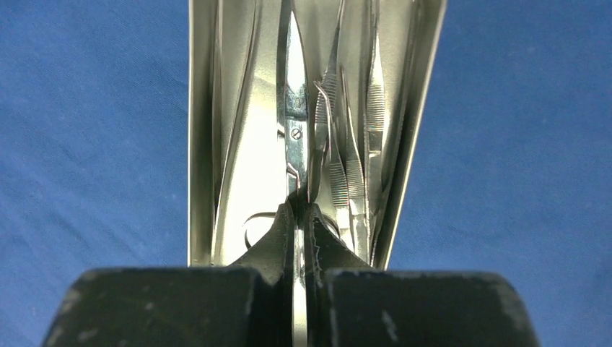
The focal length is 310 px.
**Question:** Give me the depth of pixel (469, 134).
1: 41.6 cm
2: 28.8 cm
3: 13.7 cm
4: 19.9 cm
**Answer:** 3

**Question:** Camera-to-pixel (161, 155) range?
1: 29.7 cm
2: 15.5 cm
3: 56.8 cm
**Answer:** 2

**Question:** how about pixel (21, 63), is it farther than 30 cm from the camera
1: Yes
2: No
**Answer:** 2

